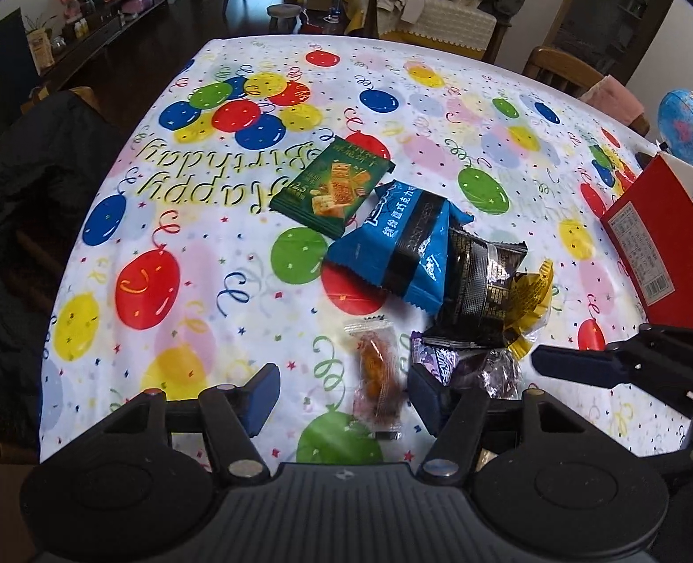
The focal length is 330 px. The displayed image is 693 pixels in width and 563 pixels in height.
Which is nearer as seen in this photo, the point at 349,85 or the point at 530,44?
the point at 349,85

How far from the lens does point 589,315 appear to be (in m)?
0.212

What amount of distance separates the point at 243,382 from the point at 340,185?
5.40 inches

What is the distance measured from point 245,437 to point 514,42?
7.753ft

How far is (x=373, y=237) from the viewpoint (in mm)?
173

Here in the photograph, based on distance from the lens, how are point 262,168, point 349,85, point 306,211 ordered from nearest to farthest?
point 306,211 < point 262,168 < point 349,85

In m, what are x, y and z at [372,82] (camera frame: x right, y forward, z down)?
(0.028, 0.316, -0.216)

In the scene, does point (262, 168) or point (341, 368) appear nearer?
point (341, 368)

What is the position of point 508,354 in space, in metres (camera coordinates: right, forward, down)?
(0.084, 0.155, 0.038)

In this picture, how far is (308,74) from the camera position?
0.308m

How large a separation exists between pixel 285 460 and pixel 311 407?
0.100 feet

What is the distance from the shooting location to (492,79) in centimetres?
38.7

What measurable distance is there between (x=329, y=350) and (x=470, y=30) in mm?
2015

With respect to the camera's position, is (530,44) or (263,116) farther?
(530,44)

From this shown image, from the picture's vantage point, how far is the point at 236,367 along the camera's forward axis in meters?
0.162

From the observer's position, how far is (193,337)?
165 millimetres

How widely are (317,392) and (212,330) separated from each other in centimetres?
6.6

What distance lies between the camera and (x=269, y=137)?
9.80 inches

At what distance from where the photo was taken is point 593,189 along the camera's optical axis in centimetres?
29.9

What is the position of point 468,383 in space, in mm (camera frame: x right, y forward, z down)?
(61, 152, 50)

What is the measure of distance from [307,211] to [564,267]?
207mm

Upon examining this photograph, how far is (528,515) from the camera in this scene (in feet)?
0.132

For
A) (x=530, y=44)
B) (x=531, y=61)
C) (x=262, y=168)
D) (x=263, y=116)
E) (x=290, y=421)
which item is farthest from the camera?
(x=530, y=44)
